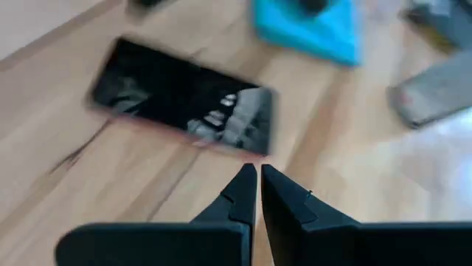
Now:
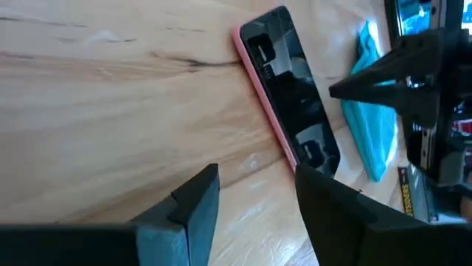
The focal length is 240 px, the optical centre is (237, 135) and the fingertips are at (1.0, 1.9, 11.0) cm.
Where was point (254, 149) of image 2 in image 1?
[171, 162]
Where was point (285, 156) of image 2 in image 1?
[203, 147]
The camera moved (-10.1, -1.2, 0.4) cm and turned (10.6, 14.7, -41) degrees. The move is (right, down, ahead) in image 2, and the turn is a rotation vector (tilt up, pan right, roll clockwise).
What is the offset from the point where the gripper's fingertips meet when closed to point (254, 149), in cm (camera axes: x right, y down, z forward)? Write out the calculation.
Same point in image 1: (171, 162)
Lens distortion: small
Corrected for the turn = (171, 162) rotated by (-10.6, -14.7, 41) degrees = (83, 129)
Parallax in x = 83 − 254 = -171 px
Pixels from centre = 83 − 237 = -154 px
Depth = (focal length × move right − pixels from centre × move ahead) ÷ parallax = (240 × (-10.1) − (-154) × 0.4) ÷ (-171) = (-2424 − (-61.6)) ÷ (-171) = -2362.4 ÷ (-171) = 13.8 cm
Right of the camera = (x − centre x) × depth ÷ focal length = (254 − 237) × 13.8 ÷ 240 = 1.0 cm
Down from the camera = (y − centre y) × depth ÷ focal length = (149 − 135) × 13.8 ÷ 240 = 0.8 cm
Offset = (right, down, depth) − fingertips = (1.0, 0.8, 13.8) − (1.0, 1.9, 11.0) = (0.0, -1.1, 2.8) cm
Would the fingertips close on that exact spot? no
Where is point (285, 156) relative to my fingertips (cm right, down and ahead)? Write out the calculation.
Same point in image 1: (203, 147)
Lens distortion: small
Corrected for the turn = (203, 147) rotated by (-10.6, -14.7, 41) degrees = (125, 141)
Parallax in x = 125 − 285 = -160 px
Pixels from centre = 125 − 237 = -112 px
Depth = (focal length × move right − pixels from centre × move ahead) ÷ parallax = (240 × (-10.1) − (-112) × 0.4) ÷ (-160) = (-2424 − (-44.8)) ÷ (-160) = -2379.2 ÷ (-160) = 14.9 cm
Right of the camera = (x − centre x) × depth ÷ focal length = (285 − 237) × 14.9 ÷ 240 = 3.0 cm
Down from the camera = (y − centre y) × depth ÷ focal length = (156 − 135) × 14.9 ÷ 240 = 1.3 cm
Offset = (right, down, depth) − fingertips = (3.0, 1.3, 14.9) − (1.0, 1.9, 11.0) = (2.0, -0.6, 3.9) cm
Would the fingertips close on that exact spot? no
